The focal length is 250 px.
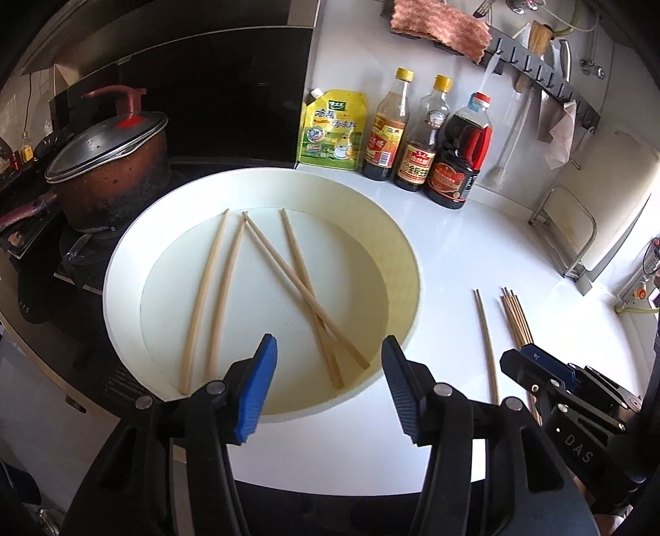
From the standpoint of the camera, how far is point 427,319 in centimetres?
28.3

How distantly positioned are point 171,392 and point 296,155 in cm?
46.4

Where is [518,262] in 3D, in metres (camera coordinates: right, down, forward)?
(0.386, -0.029, 0.411)

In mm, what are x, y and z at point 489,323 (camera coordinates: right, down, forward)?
(221, 64, 294)

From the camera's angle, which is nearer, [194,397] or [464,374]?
[194,397]

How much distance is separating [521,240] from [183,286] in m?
0.672

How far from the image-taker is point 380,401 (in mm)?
210

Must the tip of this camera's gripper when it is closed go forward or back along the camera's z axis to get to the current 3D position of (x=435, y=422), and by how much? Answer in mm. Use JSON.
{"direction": "back", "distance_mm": 66}

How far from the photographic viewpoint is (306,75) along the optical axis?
1.115ft

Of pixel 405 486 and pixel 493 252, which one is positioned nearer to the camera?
pixel 405 486

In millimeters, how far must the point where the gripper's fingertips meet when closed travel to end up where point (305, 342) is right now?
90

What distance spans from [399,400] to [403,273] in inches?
6.68

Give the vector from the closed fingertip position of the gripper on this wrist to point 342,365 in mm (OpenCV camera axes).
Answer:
(11, 41, 75)

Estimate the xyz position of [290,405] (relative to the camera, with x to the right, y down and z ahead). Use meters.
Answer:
(-0.030, 0.100, 0.176)

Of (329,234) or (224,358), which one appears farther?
(329,234)

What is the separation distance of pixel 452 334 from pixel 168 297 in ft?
1.047

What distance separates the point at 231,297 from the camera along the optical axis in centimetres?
23.1

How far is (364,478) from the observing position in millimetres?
160

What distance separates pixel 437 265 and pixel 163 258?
1.210ft

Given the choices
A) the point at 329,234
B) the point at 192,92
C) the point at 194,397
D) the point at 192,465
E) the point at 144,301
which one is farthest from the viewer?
the point at 192,92

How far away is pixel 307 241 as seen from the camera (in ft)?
0.982

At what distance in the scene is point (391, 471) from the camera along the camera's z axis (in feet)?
0.543

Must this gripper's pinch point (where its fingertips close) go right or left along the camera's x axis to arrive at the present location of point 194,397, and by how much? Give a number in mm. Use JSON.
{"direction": "left", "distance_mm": 44}

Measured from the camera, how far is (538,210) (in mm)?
523

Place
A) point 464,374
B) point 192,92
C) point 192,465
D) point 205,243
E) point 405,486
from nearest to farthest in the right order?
point 192,465 → point 405,486 → point 464,374 → point 205,243 → point 192,92

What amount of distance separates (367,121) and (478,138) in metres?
0.233

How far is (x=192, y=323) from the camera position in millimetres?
204
